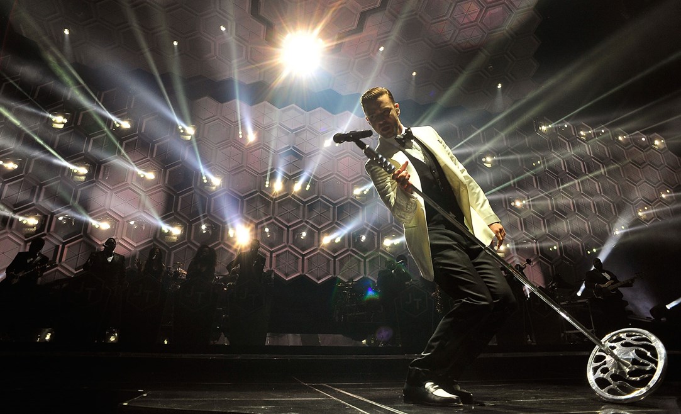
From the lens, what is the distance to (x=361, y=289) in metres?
5.30

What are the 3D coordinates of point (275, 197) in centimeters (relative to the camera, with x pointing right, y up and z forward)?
(-142, 21, 712)

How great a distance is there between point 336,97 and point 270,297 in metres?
5.60

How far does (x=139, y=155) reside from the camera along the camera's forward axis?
673cm

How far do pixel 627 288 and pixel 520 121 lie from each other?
4.73 metres

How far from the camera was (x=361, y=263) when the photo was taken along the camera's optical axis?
702 cm

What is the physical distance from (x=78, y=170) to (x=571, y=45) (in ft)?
31.5

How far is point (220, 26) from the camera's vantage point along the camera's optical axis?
240 inches

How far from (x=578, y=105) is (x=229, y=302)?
9162mm

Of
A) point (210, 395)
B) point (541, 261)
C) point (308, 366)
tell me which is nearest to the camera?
point (210, 395)

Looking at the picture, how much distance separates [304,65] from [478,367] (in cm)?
640

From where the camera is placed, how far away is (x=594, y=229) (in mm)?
8070

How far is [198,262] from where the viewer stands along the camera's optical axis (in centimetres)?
420

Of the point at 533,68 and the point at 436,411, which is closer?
the point at 436,411

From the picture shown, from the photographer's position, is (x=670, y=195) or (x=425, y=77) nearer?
(x=425, y=77)

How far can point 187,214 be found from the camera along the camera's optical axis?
21.6 ft

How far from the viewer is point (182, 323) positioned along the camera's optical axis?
2.92 m

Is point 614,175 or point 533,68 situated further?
point 614,175

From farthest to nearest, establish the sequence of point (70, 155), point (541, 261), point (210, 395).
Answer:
point (541, 261)
point (70, 155)
point (210, 395)

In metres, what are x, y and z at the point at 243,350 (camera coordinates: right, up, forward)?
(-0.82, -1.22, 2.78)

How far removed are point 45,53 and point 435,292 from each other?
836cm

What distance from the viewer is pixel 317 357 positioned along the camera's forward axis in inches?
102

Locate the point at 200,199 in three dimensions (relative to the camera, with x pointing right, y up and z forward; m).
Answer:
(-2.87, 0.15, 6.73)
